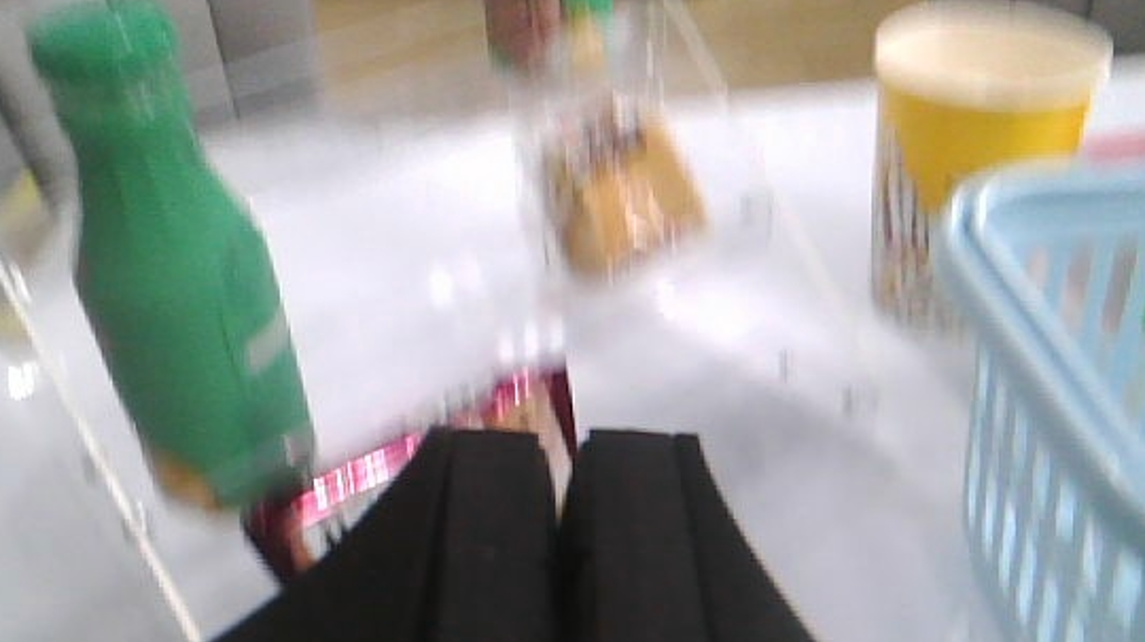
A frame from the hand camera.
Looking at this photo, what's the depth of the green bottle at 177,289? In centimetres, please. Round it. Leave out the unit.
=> 35
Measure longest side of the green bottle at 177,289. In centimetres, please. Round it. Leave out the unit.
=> 19
